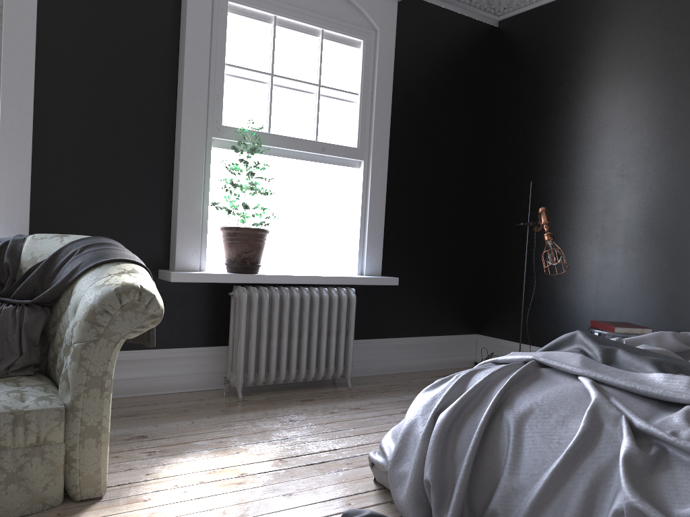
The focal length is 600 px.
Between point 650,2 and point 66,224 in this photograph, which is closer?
point 66,224

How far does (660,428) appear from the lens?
6.56 ft

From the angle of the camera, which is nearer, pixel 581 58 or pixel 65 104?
pixel 65 104

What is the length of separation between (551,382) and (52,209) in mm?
3258

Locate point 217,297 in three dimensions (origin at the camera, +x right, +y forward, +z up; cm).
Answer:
(-98, 460, -21)

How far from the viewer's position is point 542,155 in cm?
556

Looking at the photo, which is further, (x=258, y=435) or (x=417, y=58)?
(x=417, y=58)

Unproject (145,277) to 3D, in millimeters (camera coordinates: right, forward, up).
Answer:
(-942, 2817, -34)

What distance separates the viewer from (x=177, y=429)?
360cm

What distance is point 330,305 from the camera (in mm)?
4814

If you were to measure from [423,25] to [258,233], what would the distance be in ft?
8.76

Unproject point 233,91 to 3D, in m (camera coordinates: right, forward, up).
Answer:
(-0.84, 4.47, 1.34)

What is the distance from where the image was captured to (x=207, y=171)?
14.4ft

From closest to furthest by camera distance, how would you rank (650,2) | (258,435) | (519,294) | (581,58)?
1. (258,435)
2. (650,2)
3. (581,58)
4. (519,294)

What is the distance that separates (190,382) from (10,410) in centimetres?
210

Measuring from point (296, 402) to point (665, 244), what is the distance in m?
3.06

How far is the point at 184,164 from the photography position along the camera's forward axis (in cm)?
425

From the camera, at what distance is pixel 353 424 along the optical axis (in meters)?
3.90

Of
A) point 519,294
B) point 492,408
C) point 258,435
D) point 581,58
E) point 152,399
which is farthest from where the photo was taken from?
point 519,294

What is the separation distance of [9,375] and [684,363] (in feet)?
9.96

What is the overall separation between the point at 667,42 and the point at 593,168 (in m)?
1.08

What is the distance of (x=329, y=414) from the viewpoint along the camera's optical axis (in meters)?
4.10

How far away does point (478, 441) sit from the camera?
2.30 metres
